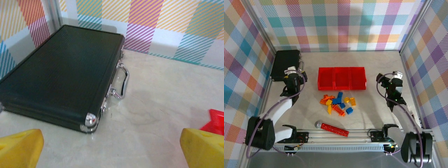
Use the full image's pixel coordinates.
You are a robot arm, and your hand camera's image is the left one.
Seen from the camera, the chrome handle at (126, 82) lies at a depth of 0.357 m.
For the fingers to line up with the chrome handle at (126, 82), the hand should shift 0.043 m right.
